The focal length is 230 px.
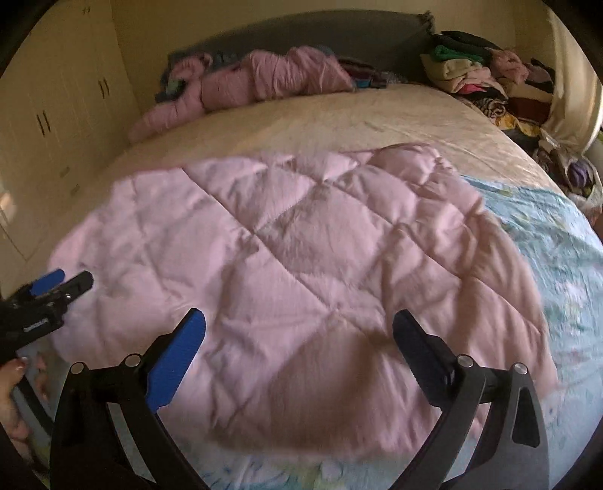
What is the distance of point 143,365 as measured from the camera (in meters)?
0.06

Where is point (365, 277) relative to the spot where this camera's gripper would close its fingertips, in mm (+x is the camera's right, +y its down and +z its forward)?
(37, -19, 1)

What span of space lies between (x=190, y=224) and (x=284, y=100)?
3.272 feet

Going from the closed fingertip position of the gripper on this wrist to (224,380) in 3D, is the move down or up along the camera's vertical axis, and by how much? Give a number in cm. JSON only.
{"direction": "down", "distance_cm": 3.1}

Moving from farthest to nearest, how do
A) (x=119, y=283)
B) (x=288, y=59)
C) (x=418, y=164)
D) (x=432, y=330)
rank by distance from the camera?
(x=288, y=59), (x=418, y=164), (x=119, y=283), (x=432, y=330)

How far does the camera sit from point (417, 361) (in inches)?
3.02

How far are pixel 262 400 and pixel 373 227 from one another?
0.407 ft

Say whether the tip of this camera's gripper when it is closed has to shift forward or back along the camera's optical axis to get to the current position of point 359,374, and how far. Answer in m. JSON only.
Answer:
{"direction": "back", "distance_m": 0.034}

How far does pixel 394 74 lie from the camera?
1.16 meters

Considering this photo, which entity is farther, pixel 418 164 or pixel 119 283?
pixel 418 164

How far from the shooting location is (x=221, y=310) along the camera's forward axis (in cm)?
12.2

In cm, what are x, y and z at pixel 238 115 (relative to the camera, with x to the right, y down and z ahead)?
(-26.7, -57.3, 86.4)

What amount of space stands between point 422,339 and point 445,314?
0.136 feet

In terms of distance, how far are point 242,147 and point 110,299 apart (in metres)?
0.48

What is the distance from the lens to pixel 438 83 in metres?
0.99

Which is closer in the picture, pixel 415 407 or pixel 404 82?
pixel 415 407

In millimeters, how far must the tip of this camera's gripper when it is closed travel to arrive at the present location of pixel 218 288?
51

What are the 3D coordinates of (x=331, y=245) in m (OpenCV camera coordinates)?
(0.020, -0.001, 0.142)

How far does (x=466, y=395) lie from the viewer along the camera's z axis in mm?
44

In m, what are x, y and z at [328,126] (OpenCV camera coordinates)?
(0.077, -0.319, 0.551)

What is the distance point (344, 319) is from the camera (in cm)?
11.4

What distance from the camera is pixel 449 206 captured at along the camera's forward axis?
16.2cm

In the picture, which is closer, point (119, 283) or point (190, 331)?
point (190, 331)

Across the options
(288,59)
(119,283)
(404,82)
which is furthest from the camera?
(404,82)

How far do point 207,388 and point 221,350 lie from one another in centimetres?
2.4

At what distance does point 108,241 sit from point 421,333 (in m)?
0.27

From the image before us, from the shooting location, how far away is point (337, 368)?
0.10 meters
